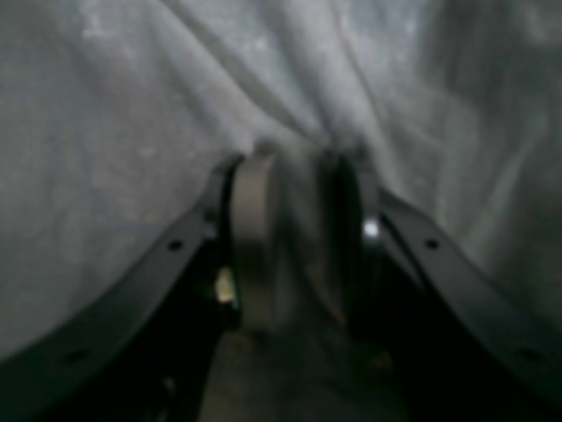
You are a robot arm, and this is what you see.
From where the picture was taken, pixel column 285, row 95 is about 108 millimeters away.
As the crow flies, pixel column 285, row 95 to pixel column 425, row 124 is 37 millimeters.
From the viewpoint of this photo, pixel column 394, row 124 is 107 millimeters away.
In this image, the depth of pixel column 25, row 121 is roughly 114 millimeters.
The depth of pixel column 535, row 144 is 98 millimeters.
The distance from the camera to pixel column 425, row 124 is 106 millimeters.
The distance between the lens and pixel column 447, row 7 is 107 millimeters.
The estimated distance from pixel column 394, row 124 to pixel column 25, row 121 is 98 millimeters.
